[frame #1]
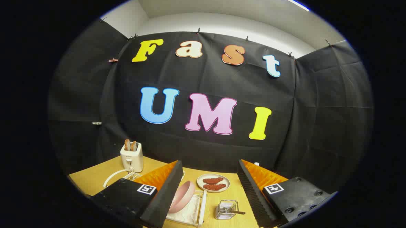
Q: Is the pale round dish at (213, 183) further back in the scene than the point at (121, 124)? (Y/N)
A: N
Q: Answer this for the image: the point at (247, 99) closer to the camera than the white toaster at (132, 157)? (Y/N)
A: N
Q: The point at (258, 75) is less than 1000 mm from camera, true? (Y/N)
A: Y
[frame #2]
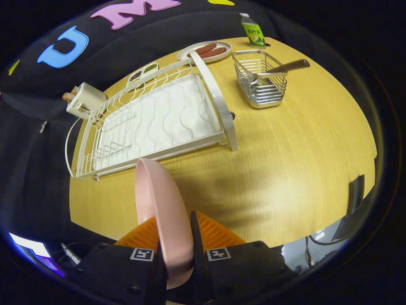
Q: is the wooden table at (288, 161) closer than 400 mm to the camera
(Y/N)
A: Y
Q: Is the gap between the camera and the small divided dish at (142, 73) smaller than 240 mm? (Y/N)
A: N
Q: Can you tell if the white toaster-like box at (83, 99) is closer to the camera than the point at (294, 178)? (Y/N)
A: N
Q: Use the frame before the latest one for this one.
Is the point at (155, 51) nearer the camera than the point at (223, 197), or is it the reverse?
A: The point at (223, 197)
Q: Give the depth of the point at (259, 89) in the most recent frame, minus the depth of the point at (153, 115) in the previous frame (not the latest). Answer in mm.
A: -616 mm
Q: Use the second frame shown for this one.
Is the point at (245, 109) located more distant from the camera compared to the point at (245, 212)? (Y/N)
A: Y
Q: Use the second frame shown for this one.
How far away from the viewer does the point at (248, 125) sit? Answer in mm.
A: 234 mm
